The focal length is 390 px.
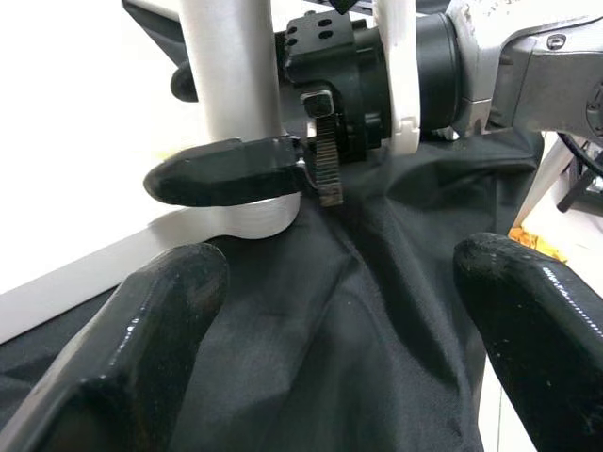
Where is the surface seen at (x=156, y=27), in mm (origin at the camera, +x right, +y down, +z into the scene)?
(-120, -166, 316)

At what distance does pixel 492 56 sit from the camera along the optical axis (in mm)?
138

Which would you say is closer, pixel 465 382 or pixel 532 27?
pixel 532 27

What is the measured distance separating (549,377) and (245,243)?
16.8 centimetres

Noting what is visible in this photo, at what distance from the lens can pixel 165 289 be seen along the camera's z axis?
69 mm

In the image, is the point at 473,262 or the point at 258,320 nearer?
the point at 473,262

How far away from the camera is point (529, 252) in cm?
7.8

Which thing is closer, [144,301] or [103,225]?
[144,301]

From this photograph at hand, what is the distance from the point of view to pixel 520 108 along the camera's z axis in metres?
0.149

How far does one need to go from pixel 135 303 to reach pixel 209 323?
0.096 ft

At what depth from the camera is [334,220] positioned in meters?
0.225

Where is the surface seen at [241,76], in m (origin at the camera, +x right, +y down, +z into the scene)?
(-0.023, -0.058, 0.148)

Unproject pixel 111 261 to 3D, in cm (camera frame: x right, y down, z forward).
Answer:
(-8.5, 1.6, 17.0)

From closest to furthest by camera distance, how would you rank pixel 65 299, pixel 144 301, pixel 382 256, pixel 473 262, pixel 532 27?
pixel 144 301
pixel 473 262
pixel 532 27
pixel 65 299
pixel 382 256

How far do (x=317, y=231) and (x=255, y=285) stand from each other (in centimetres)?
4.8

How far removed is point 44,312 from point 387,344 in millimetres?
155

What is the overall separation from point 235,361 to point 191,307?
10.6 cm

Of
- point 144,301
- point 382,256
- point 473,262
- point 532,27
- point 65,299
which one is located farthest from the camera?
point 382,256

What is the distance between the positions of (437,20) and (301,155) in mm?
79

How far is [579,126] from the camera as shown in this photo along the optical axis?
139 millimetres

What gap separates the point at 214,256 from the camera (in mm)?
94

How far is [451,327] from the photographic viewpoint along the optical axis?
187 millimetres

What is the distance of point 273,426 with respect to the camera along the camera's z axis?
158 mm
